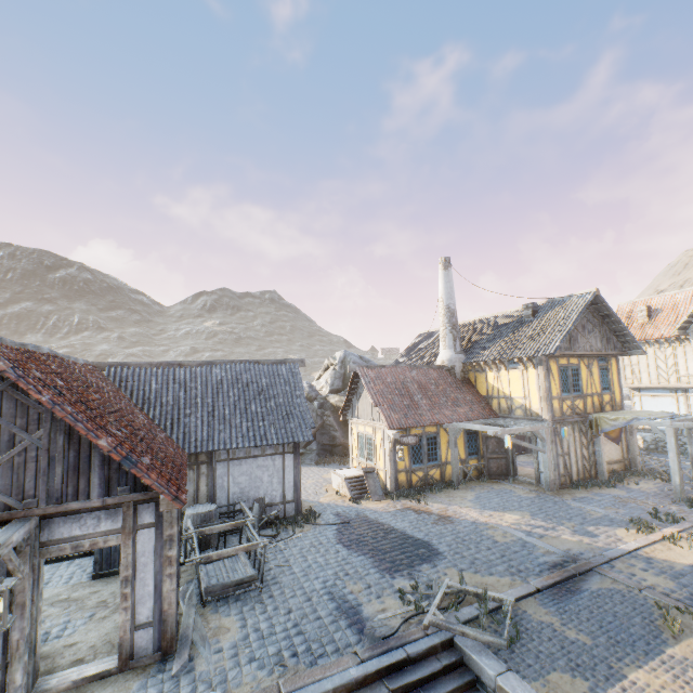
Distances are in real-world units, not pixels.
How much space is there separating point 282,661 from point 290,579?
2.65m

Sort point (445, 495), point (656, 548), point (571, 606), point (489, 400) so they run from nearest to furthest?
point (571, 606), point (656, 548), point (445, 495), point (489, 400)

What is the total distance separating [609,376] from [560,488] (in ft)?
21.4

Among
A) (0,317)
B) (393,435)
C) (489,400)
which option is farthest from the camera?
(0,317)

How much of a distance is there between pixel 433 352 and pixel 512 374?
6.74 metres

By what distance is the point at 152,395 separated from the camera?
39.9 ft

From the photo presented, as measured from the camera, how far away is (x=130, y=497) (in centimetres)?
632

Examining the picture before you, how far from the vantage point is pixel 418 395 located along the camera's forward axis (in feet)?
55.7

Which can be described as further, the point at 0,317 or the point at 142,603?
the point at 0,317

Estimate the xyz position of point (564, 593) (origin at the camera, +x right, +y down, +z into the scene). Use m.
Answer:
(5.03, 5.70, 7.98)

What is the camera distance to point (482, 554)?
982 cm

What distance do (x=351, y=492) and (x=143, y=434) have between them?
9.39 meters

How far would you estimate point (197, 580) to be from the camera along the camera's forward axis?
865 centimetres

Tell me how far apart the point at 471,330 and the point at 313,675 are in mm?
19293

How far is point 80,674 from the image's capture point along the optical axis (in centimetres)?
603

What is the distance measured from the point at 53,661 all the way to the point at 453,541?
973cm

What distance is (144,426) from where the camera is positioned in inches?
370

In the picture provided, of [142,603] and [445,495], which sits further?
[445,495]

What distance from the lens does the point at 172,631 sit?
6.61m

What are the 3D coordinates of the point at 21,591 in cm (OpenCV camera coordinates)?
(-524, 395, 558)

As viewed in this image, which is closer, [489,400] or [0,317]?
[489,400]

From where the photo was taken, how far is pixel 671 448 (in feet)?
44.5

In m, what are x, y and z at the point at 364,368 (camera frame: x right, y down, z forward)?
(0.90, 1.12, 17.41)
